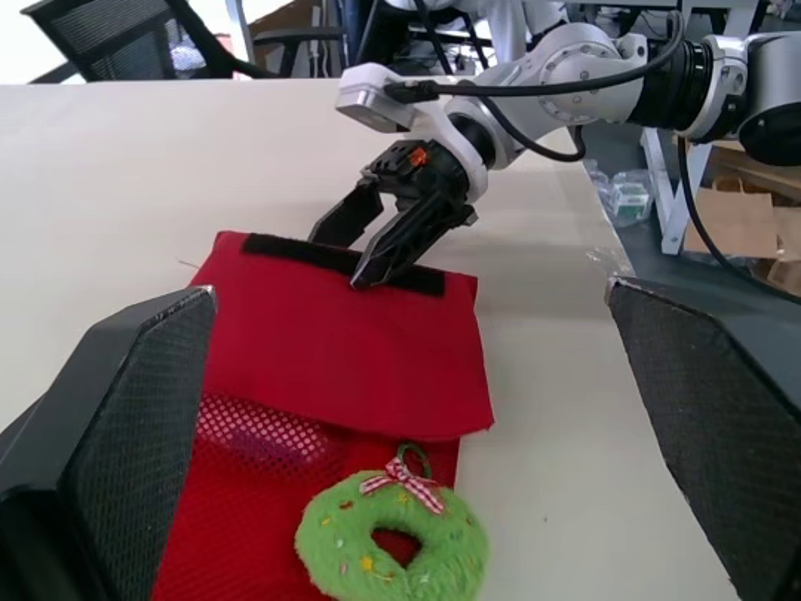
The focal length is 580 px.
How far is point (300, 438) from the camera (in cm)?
27.8
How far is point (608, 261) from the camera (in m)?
0.406
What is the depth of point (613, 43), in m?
0.362
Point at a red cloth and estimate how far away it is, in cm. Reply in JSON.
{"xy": [381, 359], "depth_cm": 31.1}
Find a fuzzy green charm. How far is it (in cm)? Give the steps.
Location: (349, 567)
Edge pixels: (298, 529), (482, 529)
Size in the image = 482 - 298 = 184 px
Real size ~ 7.4 cm
Distance from the camera = focal length * real size / size in the image = 580 * 7.4 / 184 = 23.3 cm
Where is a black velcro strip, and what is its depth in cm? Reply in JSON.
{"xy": [422, 281], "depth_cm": 35.8}
